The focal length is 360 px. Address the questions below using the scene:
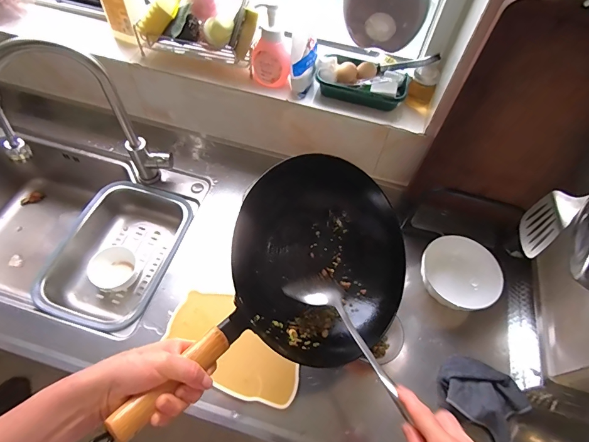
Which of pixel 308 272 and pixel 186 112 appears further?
pixel 186 112

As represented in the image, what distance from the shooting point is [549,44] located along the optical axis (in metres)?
0.480

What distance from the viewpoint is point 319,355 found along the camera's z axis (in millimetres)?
558

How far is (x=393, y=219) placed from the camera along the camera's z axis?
641 millimetres

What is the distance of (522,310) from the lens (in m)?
0.760

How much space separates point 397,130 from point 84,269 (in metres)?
0.769

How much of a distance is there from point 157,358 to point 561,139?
0.679 meters

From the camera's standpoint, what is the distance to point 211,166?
3.112ft

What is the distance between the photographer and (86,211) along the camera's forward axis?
85.6 cm

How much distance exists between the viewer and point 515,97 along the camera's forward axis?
0.549 m

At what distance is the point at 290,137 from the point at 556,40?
625mm

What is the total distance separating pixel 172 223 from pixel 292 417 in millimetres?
565

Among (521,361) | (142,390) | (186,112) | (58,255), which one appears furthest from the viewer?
(186,112)

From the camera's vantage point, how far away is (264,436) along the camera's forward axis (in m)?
0.623

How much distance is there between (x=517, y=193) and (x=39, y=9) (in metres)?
1.173

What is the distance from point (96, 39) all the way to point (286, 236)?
0.782 metres

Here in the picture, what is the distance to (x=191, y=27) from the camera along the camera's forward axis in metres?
0.733

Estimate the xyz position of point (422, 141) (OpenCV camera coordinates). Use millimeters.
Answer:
(262, -163, 744)

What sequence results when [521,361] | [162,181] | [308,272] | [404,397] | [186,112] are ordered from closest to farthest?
1. [404,397]
2. [308,272]
3. [521,361]
4. [162,181]
5. [186,112]

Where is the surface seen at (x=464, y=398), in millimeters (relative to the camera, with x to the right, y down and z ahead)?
(302, 315, 642)

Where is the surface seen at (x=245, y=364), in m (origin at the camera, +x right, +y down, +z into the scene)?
(-0.091, 0.268, 0.676)

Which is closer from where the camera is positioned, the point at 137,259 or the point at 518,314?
the point at 518,314

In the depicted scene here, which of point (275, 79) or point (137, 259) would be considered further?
point (137, 259)
